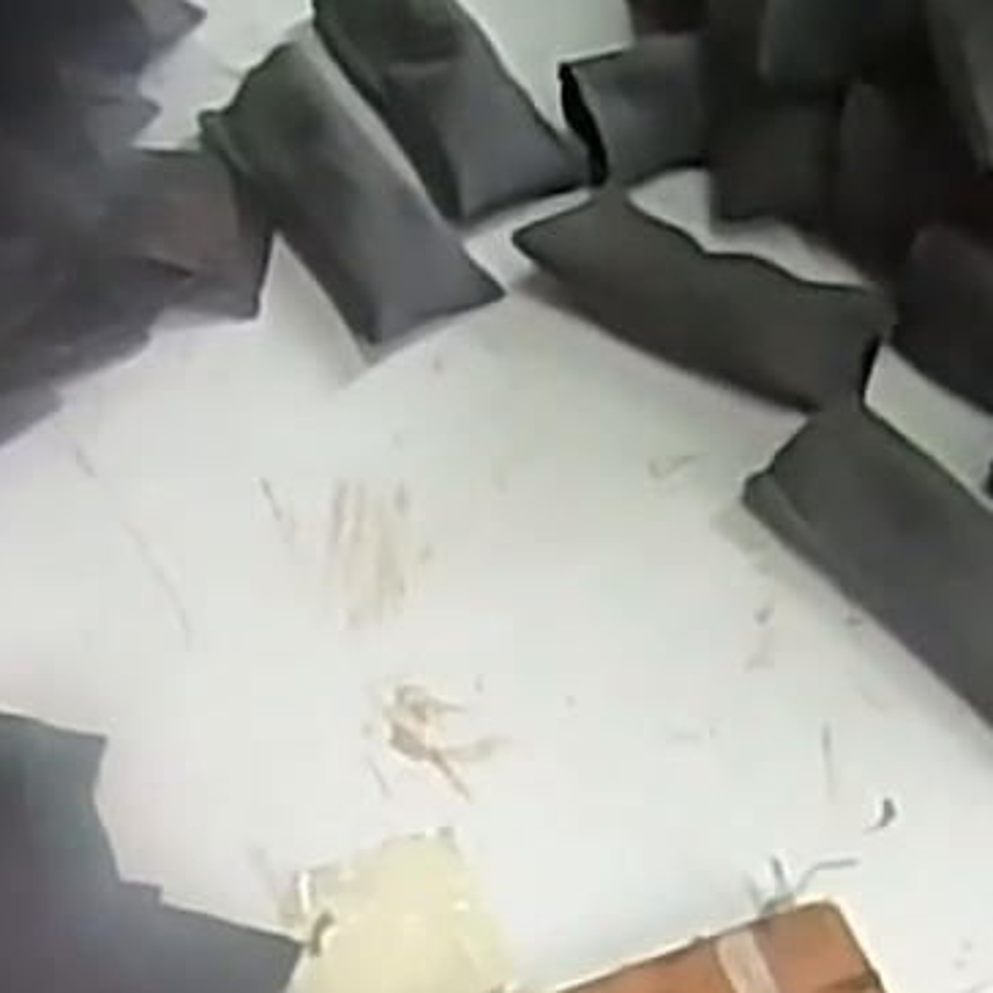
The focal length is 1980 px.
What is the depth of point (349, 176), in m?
0.557
